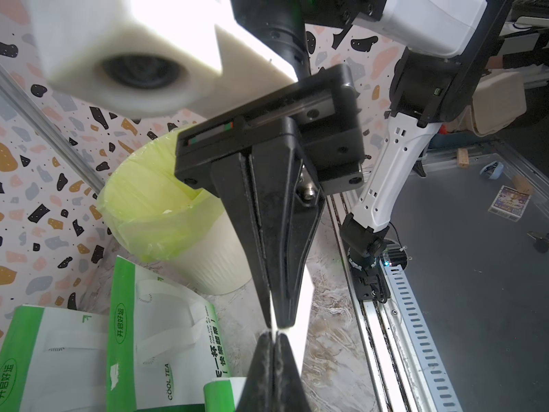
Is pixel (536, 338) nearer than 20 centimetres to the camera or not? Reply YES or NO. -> NO.
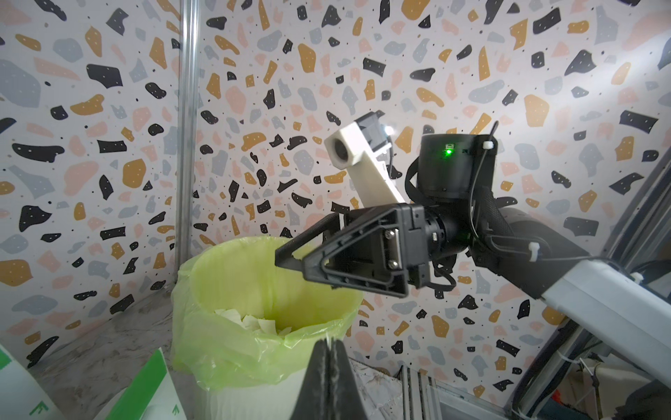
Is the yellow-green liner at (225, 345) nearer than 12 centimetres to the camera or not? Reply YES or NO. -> NO.
